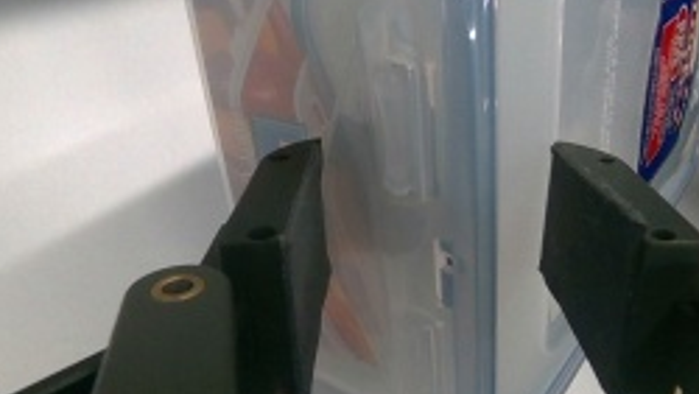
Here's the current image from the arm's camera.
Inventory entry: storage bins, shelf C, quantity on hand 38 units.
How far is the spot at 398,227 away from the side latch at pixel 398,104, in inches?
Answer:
1.0
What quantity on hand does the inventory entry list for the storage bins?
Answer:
38 units
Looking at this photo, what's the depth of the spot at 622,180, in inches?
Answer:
3.7
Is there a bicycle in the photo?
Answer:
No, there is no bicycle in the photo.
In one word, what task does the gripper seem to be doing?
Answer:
Grasping
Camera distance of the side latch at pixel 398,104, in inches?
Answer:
4.2
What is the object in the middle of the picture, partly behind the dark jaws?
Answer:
It is a clear plastic container.
